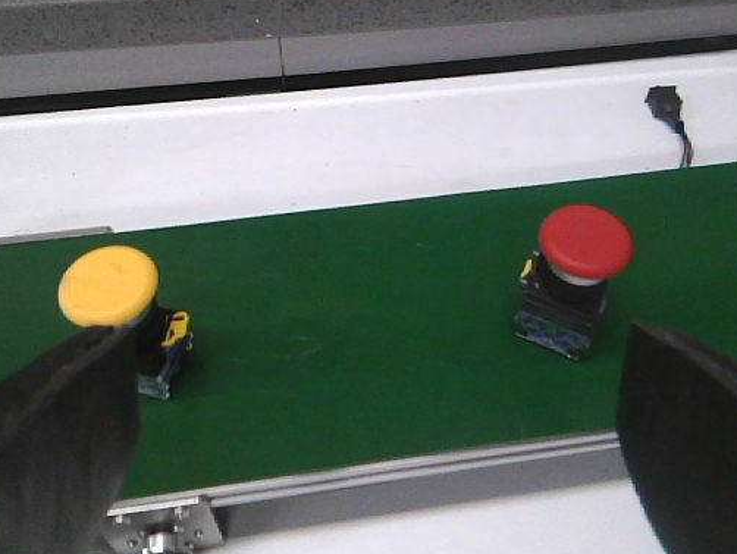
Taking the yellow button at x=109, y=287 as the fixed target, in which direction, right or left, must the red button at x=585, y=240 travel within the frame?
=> left
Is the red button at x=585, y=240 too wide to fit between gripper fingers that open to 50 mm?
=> nope
